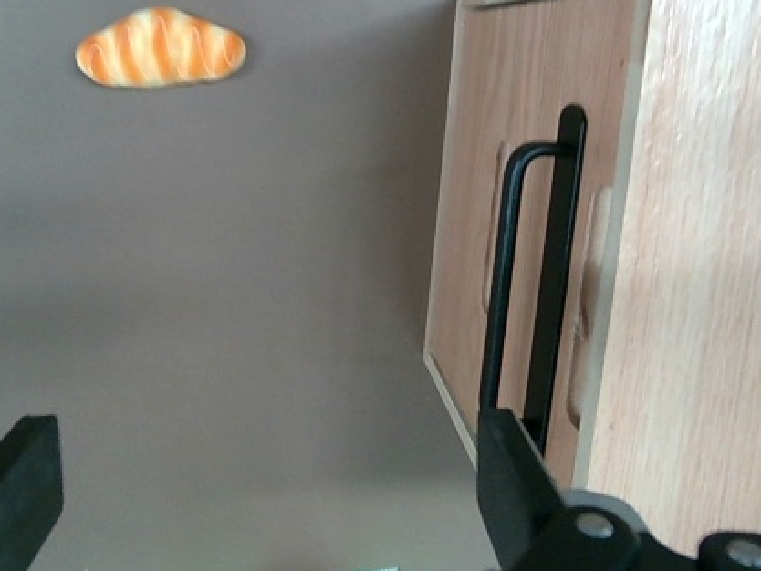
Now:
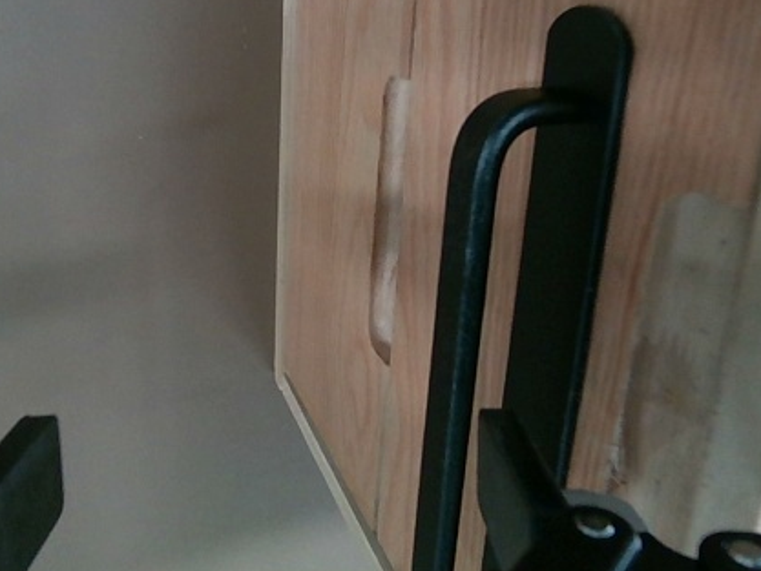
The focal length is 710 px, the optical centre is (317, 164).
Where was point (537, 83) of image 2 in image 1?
[555, 140]
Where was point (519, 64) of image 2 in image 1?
[551, 132]
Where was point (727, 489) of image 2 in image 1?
[603, 312]
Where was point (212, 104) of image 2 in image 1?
[397, 159]
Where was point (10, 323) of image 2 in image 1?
[256, 287]
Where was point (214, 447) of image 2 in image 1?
[376, 403]
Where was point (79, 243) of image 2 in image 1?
[304, 241]
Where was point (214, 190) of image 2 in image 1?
[393, 216]
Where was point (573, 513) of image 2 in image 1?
on the gripper
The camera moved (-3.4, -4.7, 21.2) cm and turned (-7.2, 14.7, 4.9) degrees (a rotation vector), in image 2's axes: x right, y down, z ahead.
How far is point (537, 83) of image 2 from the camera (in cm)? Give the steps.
Match in image 1: (555, 140)
Lens distortion: small
With the camera's turn undone = (555, 140) rotated by (7.2, -14.7, -4.9) degrees = (360, 41)
Disparity in x = 360 - 537 = -177 px
Pixels from centre = 360 - 317 = 43 px
Depth = (focal length * move right - pixels from centre * move ahead) / disparity = (710 * (-3.4) - 43 * 21.2) / (-177) = (-2414 - 911.6) / (-177) = -3325.6 / (-177) = 18.8 cm
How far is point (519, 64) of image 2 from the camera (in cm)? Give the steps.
Match in image 1: (551, 132)
Lens distortion: small
With the camera's turn undone = (551, 132) rotated by (7.2, -14.7, -4.9) degrees = (356, 33)
Disparity in x = 356 - 519 = -163 px
Pixels from centre = 356 - 317 = 39 px
Depth = (focal length * move right - pixels from centre * move ahead) / disparity = (710 * (-3.4) - 39 * 21.2) / (-163) = (-2414 - 826.8) / (-163) = -3240.8 / (-163) = 19.9 cm
